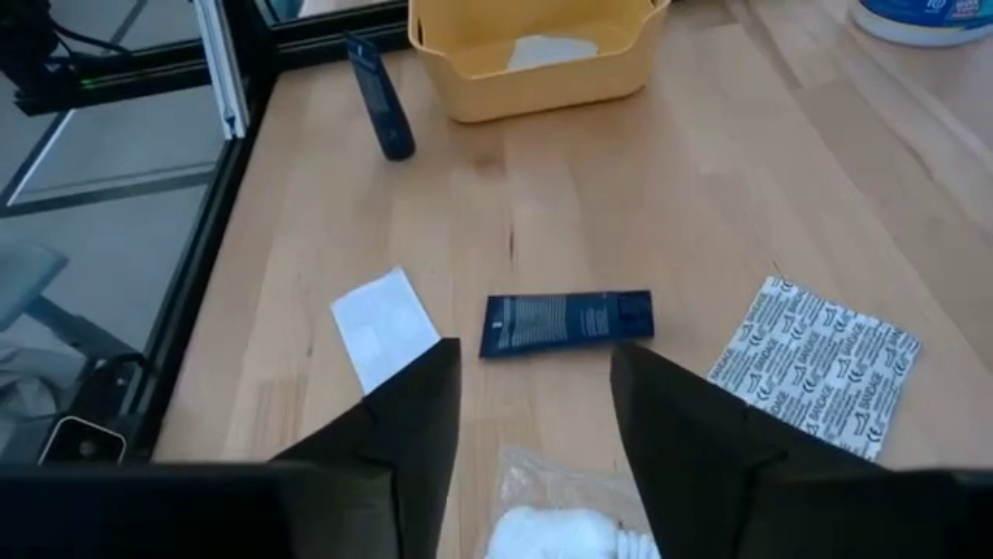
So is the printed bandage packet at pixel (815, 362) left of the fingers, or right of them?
right

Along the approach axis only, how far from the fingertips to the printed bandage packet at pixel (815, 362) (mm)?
around 146 mm

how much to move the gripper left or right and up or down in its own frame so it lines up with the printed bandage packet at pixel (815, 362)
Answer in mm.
right: 165 mm, down: 84 mm

